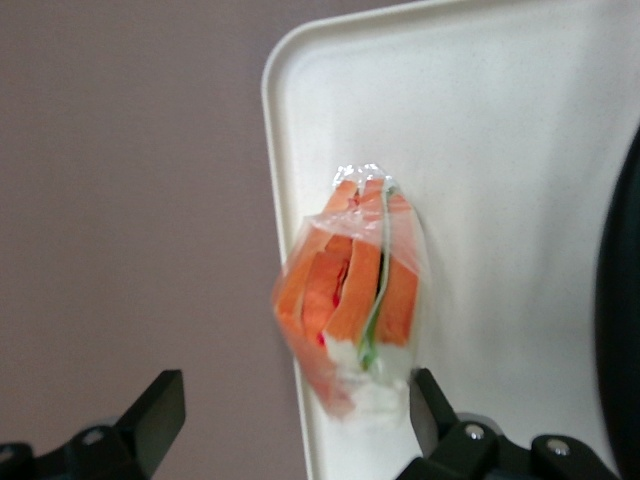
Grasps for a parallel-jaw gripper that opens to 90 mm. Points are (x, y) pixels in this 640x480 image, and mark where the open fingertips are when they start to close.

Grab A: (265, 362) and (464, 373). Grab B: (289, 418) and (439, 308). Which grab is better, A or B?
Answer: A

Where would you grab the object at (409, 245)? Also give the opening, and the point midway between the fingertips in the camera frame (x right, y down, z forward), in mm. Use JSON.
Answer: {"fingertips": [[270, 307], [446, 318]], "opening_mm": 77, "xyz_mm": [13, 31, 168]}

